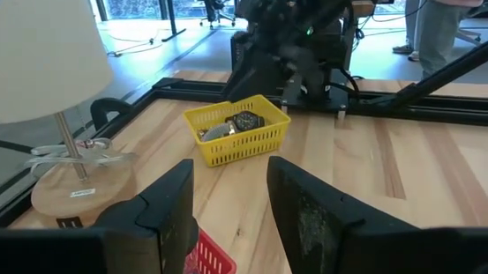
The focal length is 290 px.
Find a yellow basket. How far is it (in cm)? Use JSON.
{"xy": [242, 145], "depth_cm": 44.1}
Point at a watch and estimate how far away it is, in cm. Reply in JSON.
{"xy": [247, 121], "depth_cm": 49.7}
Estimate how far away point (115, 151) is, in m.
0.47
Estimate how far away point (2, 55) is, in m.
0.25
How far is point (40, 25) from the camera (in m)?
0.26
